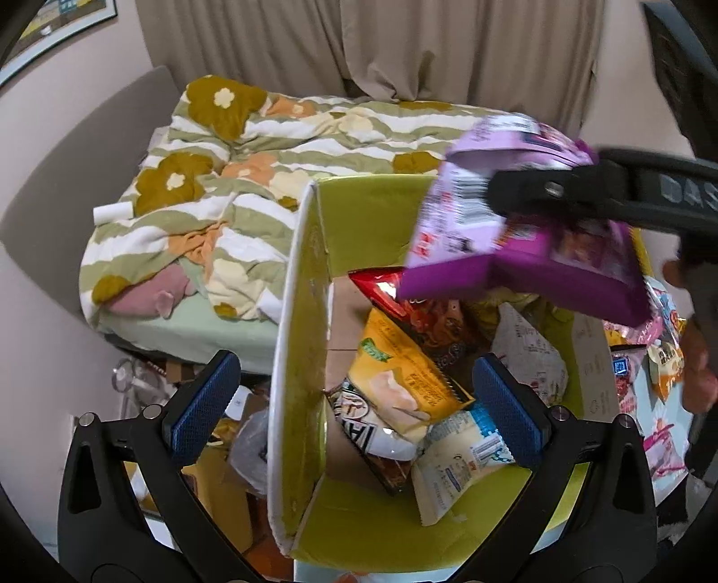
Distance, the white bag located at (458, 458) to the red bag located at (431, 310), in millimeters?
The red bag located at (431, 310) lies at a distance from the white bag located at (458, 458) of about 125 mm.
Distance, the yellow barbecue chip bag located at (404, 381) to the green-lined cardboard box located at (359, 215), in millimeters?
The green-lined cardboard box located at (359, 215) lies at a distance from the yellow barbecue chip bag located at (404, 381) of about 174 mm.
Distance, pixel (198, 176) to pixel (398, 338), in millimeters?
Pixel (398, 338) lies at a distance from pixel (198, 176) of about 795 mm.
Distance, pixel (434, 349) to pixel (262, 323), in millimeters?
Pixel (262, 323) lies at a distance from pixel (434, 349) of about 428 mm.
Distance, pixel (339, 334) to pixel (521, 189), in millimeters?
Pixel (521, 189) lies at a distance from pixel (339, 334) of about 238 mm.
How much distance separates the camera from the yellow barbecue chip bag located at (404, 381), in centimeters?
From the lens, the yellow barbecue chip bag located at (404, 381) is about 16.5 cm away.
